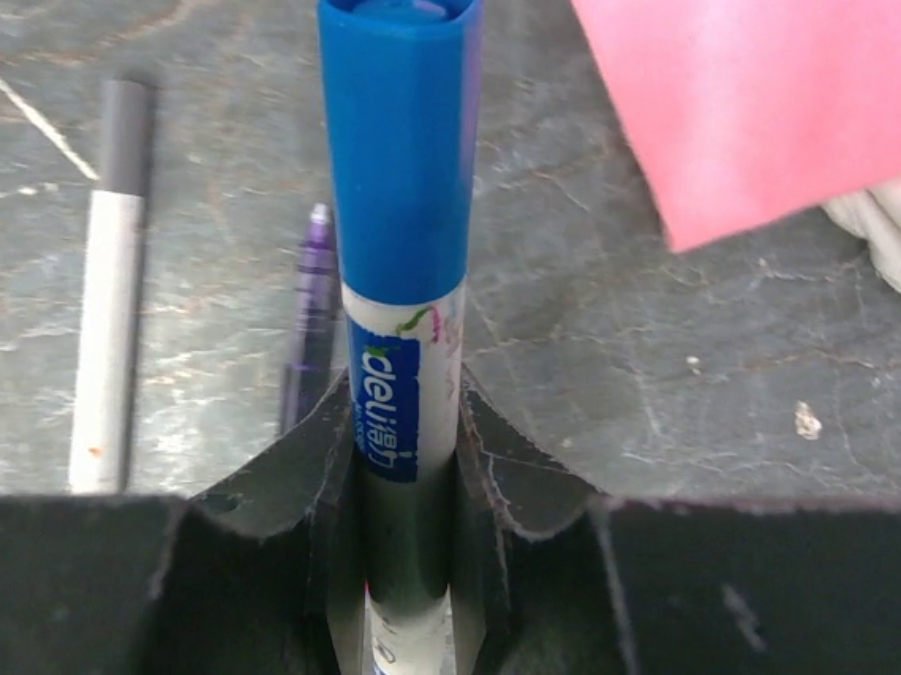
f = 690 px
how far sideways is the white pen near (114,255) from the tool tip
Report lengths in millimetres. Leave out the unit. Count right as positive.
-80
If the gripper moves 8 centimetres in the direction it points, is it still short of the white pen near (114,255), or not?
No.
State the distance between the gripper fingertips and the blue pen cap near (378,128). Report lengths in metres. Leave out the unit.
0.093
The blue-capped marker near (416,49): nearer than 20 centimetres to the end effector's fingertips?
Yes.
